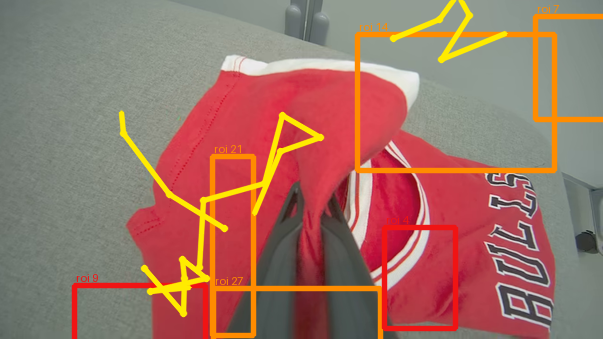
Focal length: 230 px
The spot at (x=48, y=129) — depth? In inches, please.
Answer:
8.5in
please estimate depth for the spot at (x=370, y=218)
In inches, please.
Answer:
7.7in
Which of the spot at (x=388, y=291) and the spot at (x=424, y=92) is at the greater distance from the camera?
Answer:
The spot at (x=424, y=92)
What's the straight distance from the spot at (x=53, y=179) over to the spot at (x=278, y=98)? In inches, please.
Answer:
8.8in
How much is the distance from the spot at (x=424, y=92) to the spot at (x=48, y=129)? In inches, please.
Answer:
17.1in
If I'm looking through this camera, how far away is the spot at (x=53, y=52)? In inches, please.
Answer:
10.1in
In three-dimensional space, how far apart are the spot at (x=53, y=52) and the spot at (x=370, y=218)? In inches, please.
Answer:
15.6in
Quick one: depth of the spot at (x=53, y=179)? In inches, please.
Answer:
7.9in
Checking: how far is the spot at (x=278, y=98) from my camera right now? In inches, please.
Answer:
5.5in
